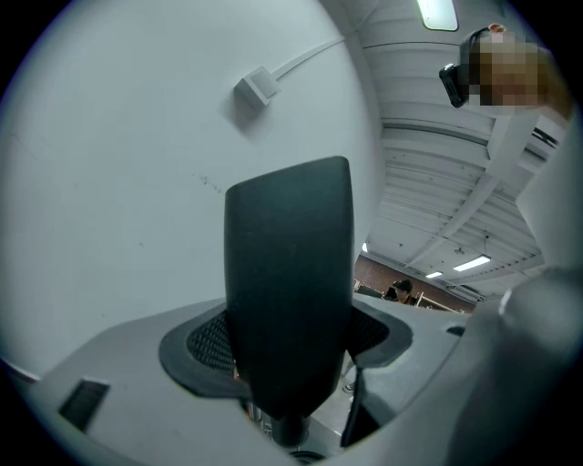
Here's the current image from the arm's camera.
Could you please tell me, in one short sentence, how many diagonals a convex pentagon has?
A convex pentagon has five diagonals.
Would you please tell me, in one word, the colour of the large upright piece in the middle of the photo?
Black
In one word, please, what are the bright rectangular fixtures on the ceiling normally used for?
Lighting
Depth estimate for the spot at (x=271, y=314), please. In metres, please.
0.073
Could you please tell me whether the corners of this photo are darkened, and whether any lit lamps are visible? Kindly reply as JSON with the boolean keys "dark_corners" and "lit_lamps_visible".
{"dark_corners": true, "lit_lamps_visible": true}
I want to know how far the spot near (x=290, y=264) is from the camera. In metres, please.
0.072
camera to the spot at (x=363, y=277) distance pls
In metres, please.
5.893
